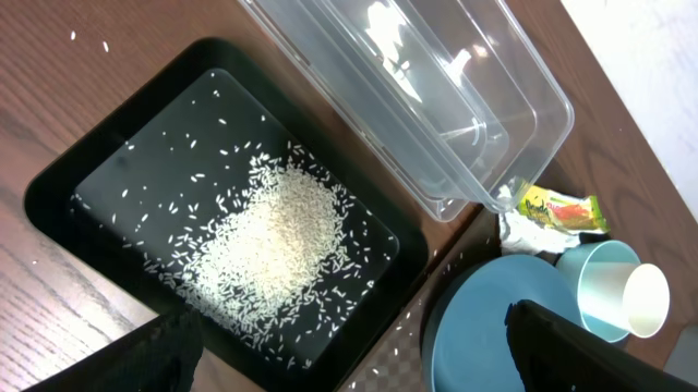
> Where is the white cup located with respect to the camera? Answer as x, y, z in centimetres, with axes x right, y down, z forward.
[28.2, 9.6, 36.2]
